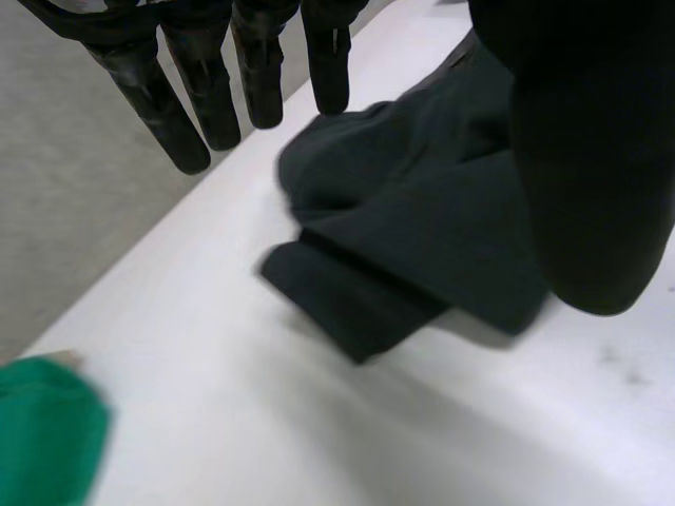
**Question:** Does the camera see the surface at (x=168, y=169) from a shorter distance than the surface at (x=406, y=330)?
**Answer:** No

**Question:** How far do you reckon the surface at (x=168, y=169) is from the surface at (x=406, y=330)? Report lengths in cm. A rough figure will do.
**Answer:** Approx. 55cm

